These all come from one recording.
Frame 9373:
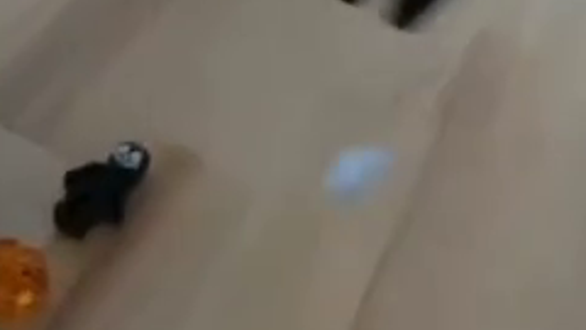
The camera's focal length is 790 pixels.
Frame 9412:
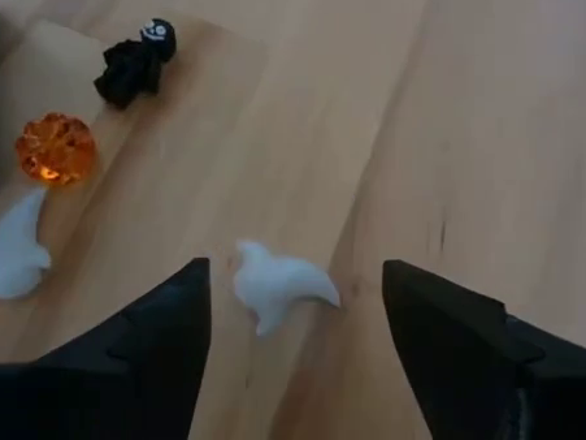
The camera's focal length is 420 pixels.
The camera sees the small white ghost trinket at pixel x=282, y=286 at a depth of 129 mm.
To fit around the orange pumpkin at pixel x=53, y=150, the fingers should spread 23 mm.
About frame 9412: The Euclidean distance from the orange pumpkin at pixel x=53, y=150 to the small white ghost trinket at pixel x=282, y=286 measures 84 mm.
